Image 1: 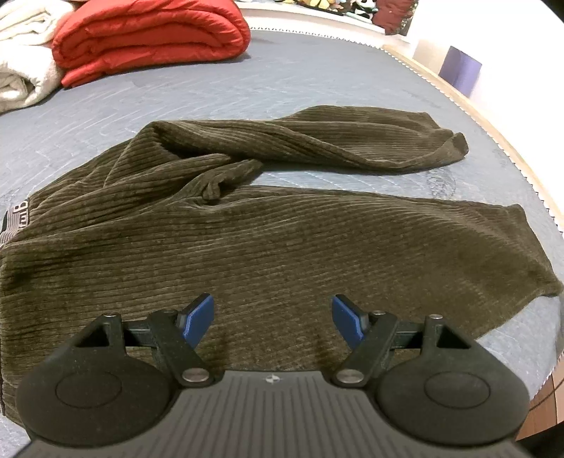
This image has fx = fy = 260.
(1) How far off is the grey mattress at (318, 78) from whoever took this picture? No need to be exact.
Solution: 0.66m
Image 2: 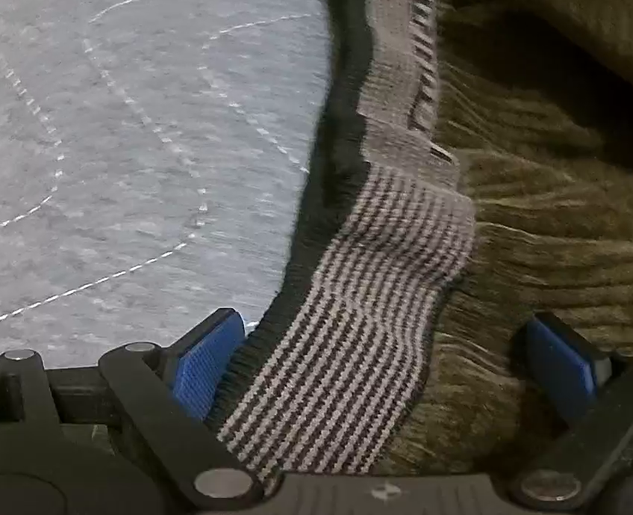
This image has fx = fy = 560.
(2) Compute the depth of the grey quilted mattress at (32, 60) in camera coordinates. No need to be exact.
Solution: 0.20m
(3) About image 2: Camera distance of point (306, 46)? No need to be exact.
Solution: 0.24m
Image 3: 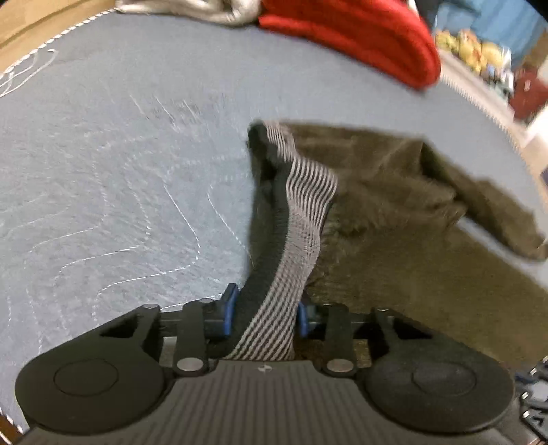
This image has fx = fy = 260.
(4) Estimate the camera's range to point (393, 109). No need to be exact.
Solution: 0.52m
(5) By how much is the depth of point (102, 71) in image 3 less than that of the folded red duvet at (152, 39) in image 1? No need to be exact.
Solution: 0.15m
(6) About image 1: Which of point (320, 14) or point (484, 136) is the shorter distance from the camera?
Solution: Point (484, 136)
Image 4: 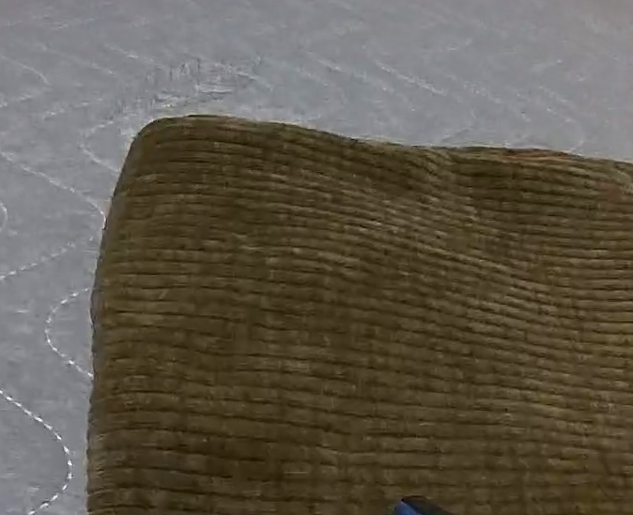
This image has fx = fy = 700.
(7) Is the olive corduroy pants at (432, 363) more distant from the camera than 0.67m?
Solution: No
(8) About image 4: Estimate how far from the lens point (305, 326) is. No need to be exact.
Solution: 0.27m
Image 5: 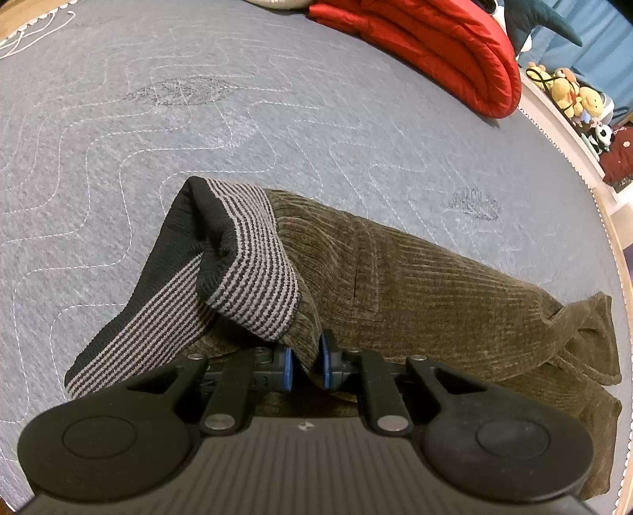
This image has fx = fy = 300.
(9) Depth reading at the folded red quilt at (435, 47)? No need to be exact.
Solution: 0.53m
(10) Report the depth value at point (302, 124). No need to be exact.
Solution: 0.34m
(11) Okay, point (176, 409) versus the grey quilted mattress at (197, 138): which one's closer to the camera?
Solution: Point (176, 409)
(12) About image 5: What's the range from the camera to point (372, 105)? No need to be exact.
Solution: 0.42m
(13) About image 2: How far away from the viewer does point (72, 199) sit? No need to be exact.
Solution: 0.18m
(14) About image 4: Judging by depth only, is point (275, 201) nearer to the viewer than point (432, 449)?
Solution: No
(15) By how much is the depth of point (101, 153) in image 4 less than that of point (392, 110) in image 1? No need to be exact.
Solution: 0.12m
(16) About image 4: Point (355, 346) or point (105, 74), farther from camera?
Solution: Point (105, 74)
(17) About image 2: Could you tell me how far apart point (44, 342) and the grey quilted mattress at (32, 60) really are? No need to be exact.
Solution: 0.12m
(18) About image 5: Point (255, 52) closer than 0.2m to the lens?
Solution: No
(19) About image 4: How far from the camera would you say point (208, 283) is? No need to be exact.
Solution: 0.27m
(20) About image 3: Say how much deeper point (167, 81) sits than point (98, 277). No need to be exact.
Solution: 0.17m
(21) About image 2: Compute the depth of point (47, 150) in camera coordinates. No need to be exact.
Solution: 0.19m
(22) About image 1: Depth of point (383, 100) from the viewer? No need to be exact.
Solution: 0.64m
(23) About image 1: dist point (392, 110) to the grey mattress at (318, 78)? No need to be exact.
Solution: 0.24m
